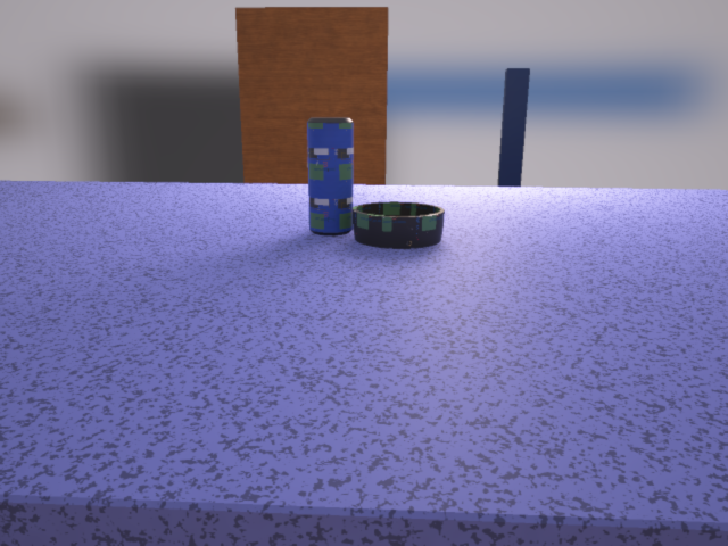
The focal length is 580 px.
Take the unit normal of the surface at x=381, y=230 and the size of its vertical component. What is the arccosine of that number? 87 deg.
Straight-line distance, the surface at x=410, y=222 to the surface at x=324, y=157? 0.128m.
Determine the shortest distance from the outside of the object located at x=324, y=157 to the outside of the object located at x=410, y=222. 0.008m.
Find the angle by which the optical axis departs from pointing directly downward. 74 deg.
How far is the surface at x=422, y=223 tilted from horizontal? 89 deg.
